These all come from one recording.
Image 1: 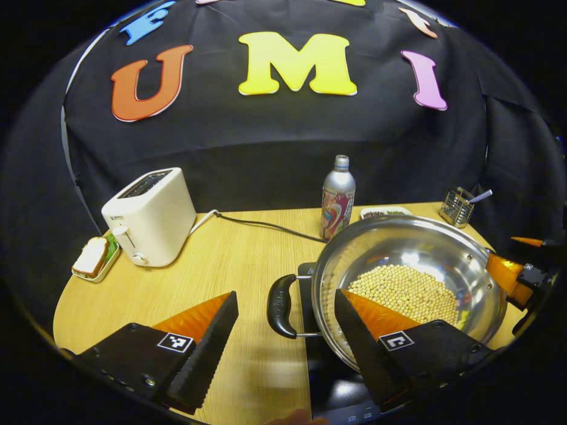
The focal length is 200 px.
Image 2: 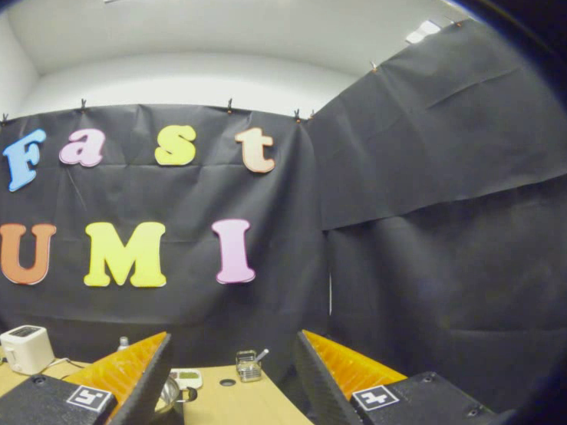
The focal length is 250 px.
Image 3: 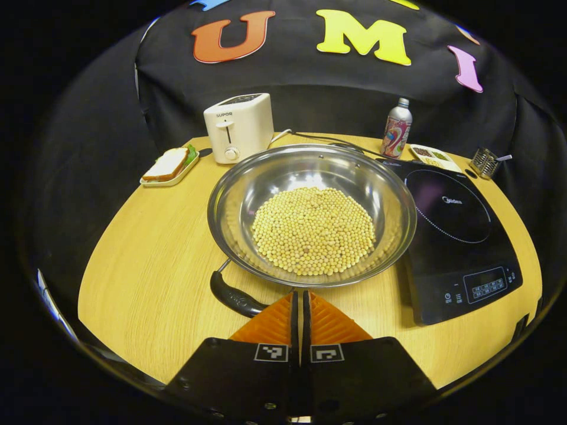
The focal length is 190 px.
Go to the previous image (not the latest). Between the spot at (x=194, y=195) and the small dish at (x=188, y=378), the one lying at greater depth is the spot at (x=194, y=195).
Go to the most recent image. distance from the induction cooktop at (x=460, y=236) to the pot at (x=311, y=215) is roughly 228 millimeters
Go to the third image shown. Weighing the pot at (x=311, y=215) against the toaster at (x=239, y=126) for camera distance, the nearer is the pot.
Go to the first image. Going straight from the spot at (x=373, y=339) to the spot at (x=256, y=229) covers 374 millimeters.
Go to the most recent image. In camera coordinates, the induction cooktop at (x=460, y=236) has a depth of 174 millimeters.
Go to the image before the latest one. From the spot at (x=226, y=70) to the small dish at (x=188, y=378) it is 2319 millimeters.
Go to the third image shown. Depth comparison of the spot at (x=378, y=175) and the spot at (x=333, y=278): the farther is the spot at (x=378, y=175).
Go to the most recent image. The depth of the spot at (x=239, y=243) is 227 millimeters.
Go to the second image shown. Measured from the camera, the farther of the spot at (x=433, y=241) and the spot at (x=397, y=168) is the spot at (x=397, y=168).
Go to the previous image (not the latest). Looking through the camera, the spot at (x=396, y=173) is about 777 millimeters away.
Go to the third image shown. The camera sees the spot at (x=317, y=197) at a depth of 300 millimeters.
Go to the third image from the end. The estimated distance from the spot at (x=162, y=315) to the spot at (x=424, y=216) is 621 millimeters.
